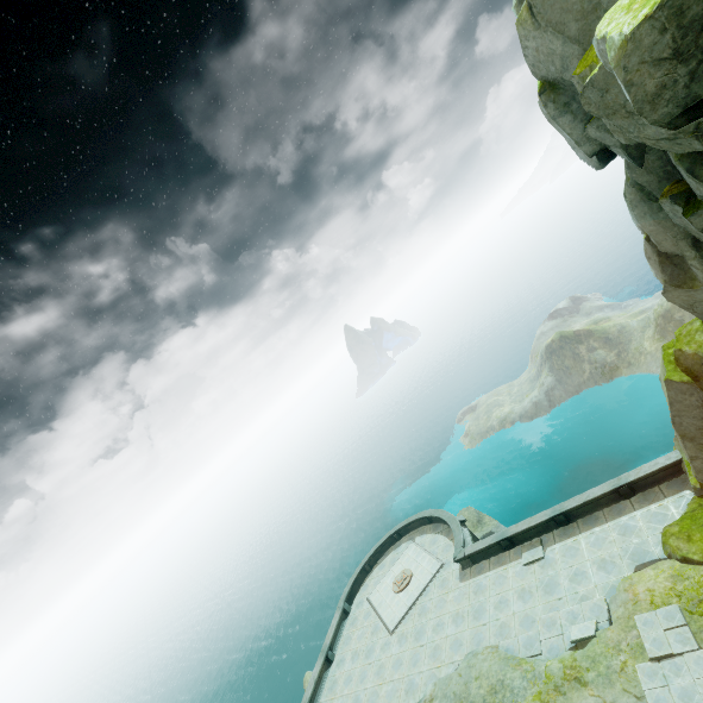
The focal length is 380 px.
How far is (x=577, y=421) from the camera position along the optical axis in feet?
163

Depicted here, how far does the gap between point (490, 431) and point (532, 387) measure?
32.4 feet

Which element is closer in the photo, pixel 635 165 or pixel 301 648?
pixel 635 165

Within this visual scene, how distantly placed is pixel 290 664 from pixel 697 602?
68.0 m

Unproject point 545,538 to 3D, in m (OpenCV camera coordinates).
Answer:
(11.26, 10.82, 21.46)

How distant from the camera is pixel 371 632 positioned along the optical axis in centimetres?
2627

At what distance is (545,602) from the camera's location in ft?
60.0

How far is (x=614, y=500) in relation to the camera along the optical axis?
781 inches

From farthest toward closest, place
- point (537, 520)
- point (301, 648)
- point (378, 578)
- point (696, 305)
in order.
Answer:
point (301, 648) > point (378, 578) > point (537, 520) > point (696, 305)

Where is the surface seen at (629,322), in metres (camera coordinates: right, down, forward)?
(36.05, -3.59, 48.24)

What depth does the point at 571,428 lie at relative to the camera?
49639 mm

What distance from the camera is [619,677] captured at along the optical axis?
519 inches

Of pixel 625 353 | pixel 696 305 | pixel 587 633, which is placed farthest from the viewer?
pixel 625 353

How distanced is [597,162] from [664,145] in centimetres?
540

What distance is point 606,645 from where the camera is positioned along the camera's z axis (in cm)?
1430

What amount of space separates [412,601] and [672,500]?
667 inches

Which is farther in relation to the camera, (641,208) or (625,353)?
(625,353)

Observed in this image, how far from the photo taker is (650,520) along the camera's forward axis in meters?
17.6

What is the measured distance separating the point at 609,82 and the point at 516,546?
23303 mm

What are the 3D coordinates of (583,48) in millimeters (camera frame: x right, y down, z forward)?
(6395, -8296, 10458)

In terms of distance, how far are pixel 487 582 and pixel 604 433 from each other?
108ft

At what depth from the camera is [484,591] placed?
21.6 metres

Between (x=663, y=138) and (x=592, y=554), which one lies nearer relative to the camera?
(x=663, y=138)
